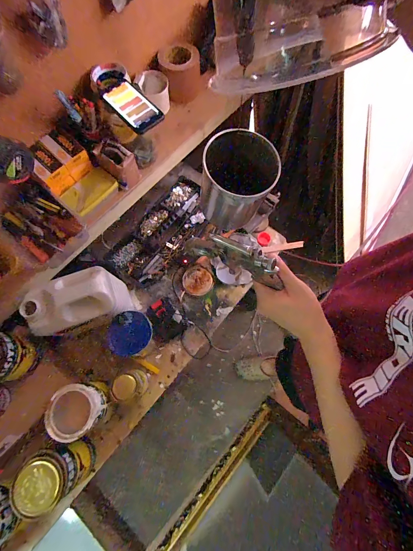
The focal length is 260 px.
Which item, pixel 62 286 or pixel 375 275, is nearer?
pixel 375 275

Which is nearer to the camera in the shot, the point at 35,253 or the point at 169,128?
the point at 35,253

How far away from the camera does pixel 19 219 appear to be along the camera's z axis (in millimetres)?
639

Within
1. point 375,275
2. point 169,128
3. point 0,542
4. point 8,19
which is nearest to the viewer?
point 375,275

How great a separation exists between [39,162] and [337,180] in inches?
31.95

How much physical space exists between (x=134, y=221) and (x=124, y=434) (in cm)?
56.9

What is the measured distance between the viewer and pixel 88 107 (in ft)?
1.898

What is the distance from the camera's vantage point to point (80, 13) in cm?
52.7

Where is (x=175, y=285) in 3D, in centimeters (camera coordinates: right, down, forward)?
(-9.1, 2.8, 75.3)

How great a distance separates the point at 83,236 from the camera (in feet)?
2.050

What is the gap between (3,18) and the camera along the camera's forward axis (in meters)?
0.452

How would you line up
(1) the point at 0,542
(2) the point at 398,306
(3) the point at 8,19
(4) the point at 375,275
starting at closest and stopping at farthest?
(2) the point at 398,306
(4) the point at 375,275
(3) the point at 8,19
(1) the point at 0,542

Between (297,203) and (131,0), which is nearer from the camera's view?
(131,0)

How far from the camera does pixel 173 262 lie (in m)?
0.763

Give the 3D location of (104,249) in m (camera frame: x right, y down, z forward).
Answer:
(-0.301, -0.079, 0.771)

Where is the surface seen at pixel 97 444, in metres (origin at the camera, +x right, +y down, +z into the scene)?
(-0.255, 0.394, 0.629)

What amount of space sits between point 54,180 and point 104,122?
17.9 centimetres

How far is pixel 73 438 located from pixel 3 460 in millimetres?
167

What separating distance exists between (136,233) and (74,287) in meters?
0.280

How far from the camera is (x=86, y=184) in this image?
0.640m

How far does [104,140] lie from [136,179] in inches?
4.45

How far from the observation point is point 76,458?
576mm

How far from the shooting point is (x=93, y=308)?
53.8 cm
